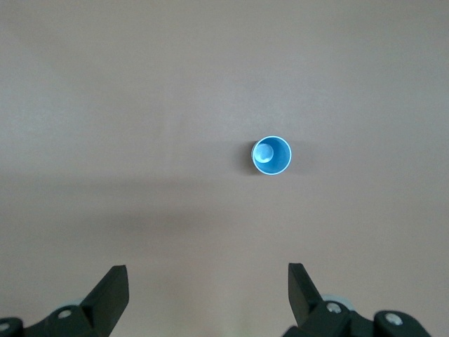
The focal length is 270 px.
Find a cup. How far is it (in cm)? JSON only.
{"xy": [271, 152], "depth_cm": 63.4}
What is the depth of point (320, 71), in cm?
63.2
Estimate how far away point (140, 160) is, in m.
0.650
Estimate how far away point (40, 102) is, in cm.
62.8
